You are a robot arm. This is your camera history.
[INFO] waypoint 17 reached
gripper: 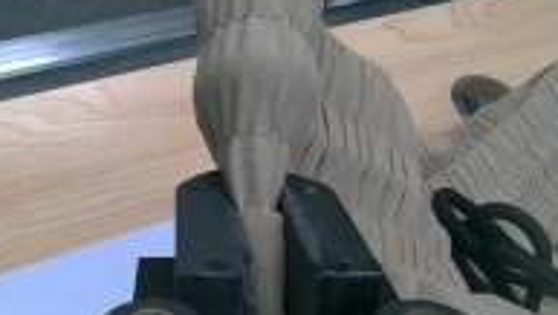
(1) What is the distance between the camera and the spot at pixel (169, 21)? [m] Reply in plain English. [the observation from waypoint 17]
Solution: 1.345 metres, roughly.
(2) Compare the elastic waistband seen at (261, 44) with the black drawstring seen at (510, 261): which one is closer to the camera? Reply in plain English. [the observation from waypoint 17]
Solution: The elastic waistband, I think.
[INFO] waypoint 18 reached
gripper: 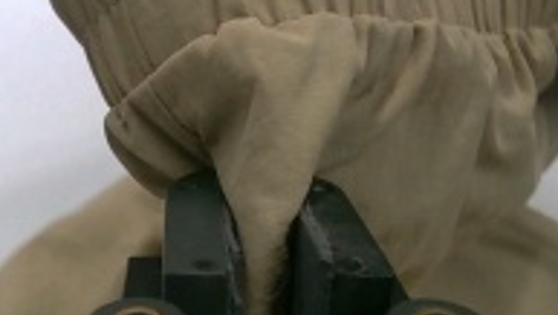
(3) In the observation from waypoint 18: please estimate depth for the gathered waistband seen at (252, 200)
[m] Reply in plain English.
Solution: Depth: 0.095 metres.
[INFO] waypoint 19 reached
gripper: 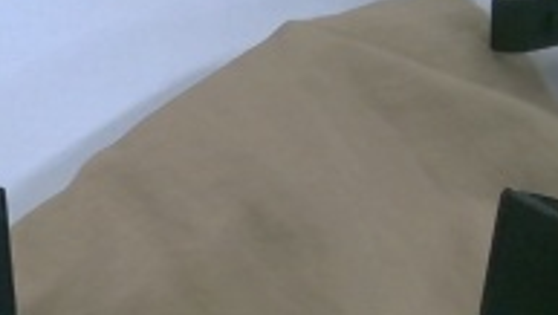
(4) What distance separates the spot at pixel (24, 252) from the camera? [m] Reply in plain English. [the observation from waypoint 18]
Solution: It's roughly 0.232 metres from the lens.
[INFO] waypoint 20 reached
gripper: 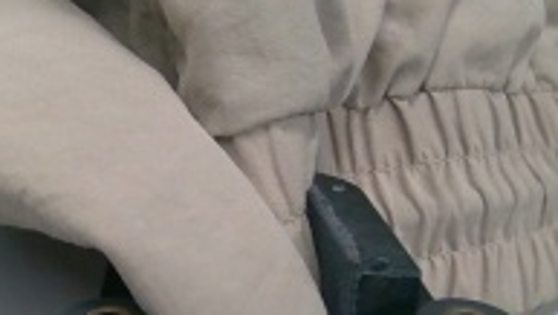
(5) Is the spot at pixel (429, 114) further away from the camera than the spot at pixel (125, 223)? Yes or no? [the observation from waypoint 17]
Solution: yes
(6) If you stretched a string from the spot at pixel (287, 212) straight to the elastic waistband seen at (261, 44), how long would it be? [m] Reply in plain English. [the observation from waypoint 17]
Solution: Estimated: 0.032 metres.
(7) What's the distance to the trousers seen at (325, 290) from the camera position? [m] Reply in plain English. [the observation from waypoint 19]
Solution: The depth is 0.198 metres.
